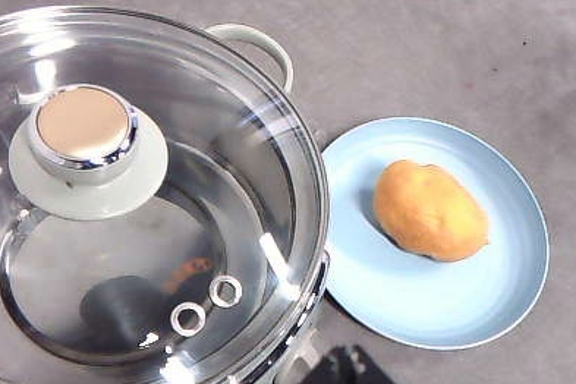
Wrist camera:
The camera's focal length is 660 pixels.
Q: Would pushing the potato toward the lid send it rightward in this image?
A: no
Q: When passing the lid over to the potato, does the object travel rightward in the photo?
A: yes
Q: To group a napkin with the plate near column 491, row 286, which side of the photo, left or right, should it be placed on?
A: right
